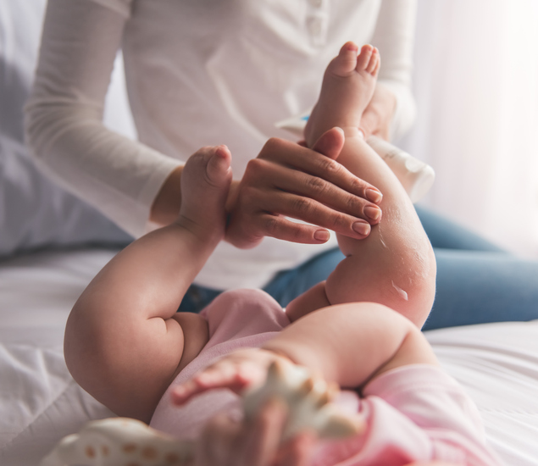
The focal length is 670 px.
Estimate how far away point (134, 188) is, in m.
0.82
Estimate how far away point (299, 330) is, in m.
0.50
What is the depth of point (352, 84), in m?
0.70
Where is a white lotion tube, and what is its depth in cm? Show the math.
Pixel: (390, 153)
Endpoints: (280, 121), (432, 182)
Size in the image = sqrt((432 - 280)^2 + (182 - 121)^2) = 164 px
Actual size ≈ 17.0 cm
Depth = focal length * actual size / size in the image = 670 * 17.0 / 164 = 69.5 cm
